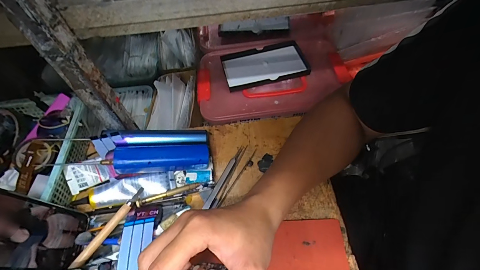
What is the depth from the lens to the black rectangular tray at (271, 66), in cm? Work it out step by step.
Opposite edges: (224, 74), (303, 55)
Actual span parallel to the image plane ≈ 18.1 cm
Span in pixels = √((303 - 224)² + (74 - 55)²) = 81 px
Focal length ≈ 250 px
Distance = focal length · actual span / span in pixels = 250 · 18.1 / 81 = 55.9 cm
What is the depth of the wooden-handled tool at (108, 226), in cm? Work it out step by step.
Opposite edges: (143, 188), (73, 268)
Actual span parallel to the image plane ≈ 14.3 cm
Span in pixels = √((143 - 73)² + (268 - 188)²) = 106 px
Distance = focal length · actual span / span in pixels = 250 · 14.3 / 106 = 33.7 cm
